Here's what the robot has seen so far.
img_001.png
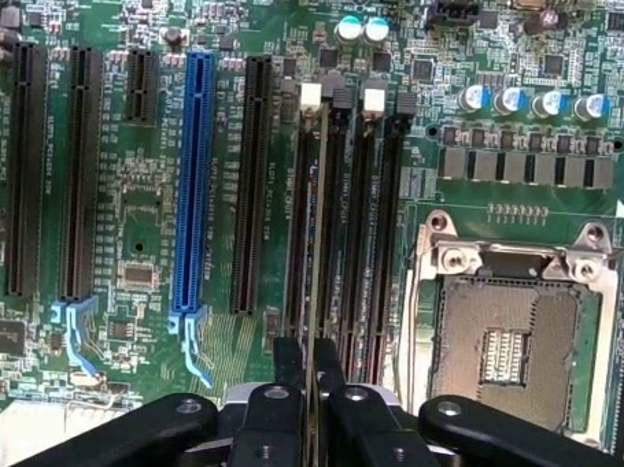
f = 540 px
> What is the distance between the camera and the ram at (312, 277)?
~7.5 inches.
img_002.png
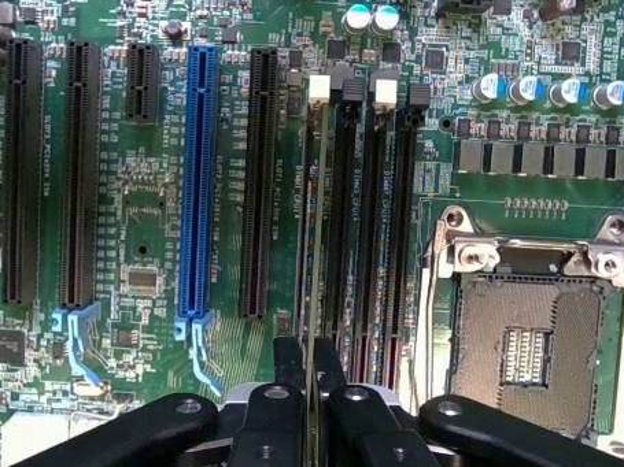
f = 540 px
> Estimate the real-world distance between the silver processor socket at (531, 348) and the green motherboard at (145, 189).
~5.7 inches.
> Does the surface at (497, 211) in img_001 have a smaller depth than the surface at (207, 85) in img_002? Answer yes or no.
No.
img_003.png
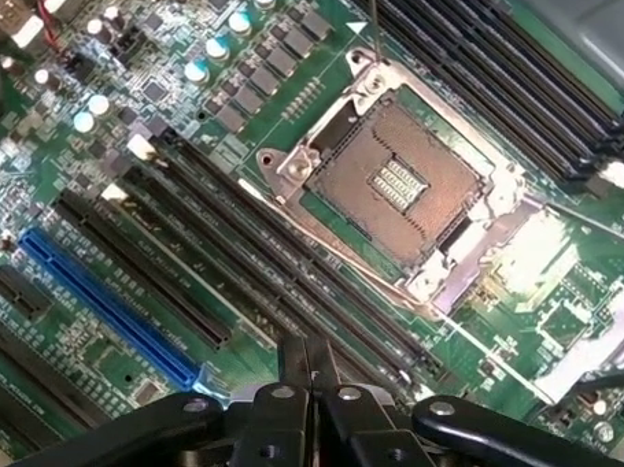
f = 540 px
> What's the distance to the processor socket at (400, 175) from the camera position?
~8.9 inches.
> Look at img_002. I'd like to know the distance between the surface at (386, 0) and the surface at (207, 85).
~2.7 inches.
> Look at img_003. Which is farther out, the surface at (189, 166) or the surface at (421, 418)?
The surface at (189, 166).
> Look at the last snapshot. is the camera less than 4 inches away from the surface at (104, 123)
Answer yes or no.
No.
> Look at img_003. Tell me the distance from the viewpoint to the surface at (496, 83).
~8.8 inches.
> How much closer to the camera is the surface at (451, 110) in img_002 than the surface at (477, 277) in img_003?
1.7 inches.
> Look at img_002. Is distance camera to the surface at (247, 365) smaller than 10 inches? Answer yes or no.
Yes.
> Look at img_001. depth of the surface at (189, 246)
~7.4 inches.
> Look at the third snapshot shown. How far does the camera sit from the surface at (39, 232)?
~8.2 inches.
